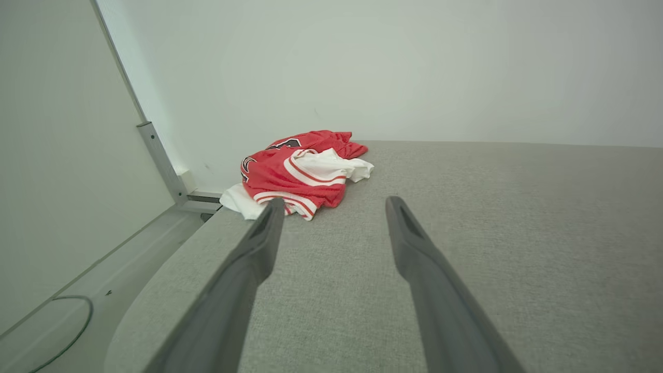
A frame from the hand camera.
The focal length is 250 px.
Q: Am I right that the spot at (x=226, y=22) is closer to the camera than the metal post at (x=160, y=160), or not?
A: Yes
Q: Distance from camera to the spot at (x=248, y=138) minus distance to the spot at (x=362, y=55): what is it? In inches, please. Use a full sentence.
A: Seen from the camera, the spot at (x=248, y=138) lies further off than the spot at (x=362, y=55) by about 8.0 inches.
Q: Distance of the spot at (x=213, y=95) from the lens? In inches, please. Use a full sentence.
A: In camera coordinates, the spot at (x=213, y=95) has a depth of 30.2 inches.
Q: whether the spot at (x=131, y=142) is farther from the viewer than the spot at (x=584, y=297)
A: Yes
Q: what is distance of the spot at (x=181, y=76) to the camera
In inches, please. Use a full sentence.
A: Along the camera's viewing axis, the spot at (x=181, y=76) is 30.1 inches out.
